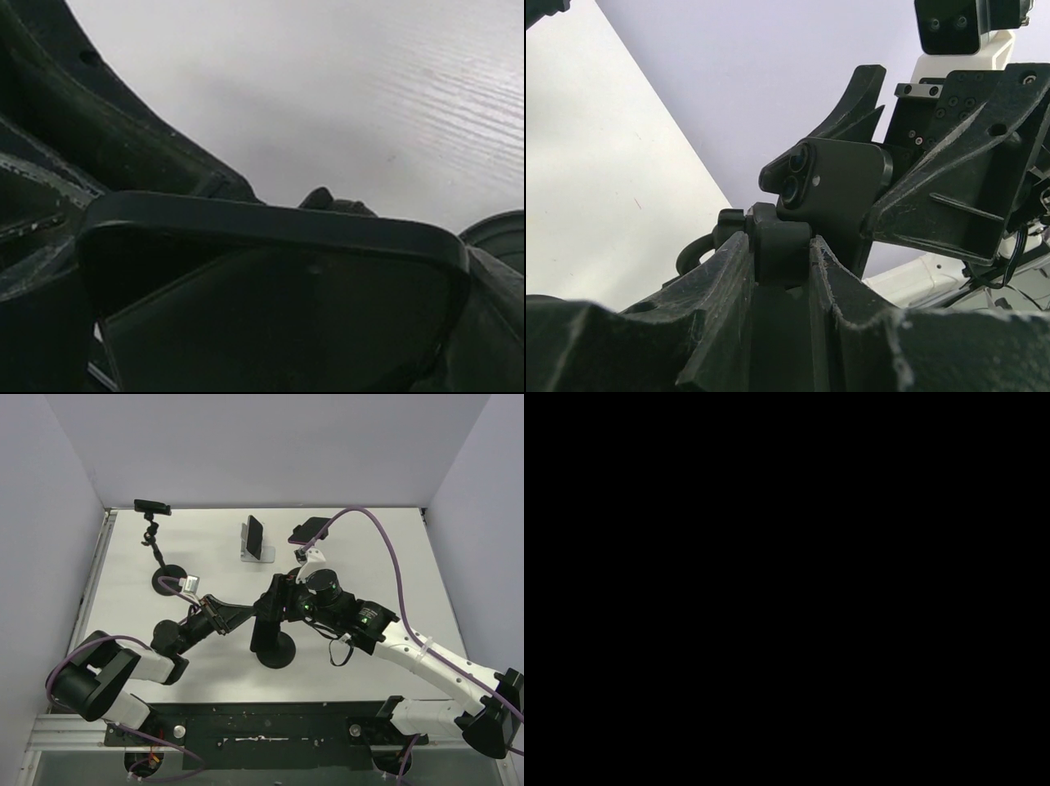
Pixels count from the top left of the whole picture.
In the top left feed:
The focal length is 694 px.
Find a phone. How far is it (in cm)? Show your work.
Location: (275, 342)
Endpoints: (99, 327), (443, 362)
Span in pixels = sqrt((443 - 99)**2 + (362 - 327)**2) = 346 px
True span ~ 6.7 cm
Depth = focal length * true span / span in pixels = 694 * 6.7 / 346 = 13.4 cm
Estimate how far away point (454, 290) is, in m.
0.12
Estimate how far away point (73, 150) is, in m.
0.21
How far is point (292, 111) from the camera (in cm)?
41.9
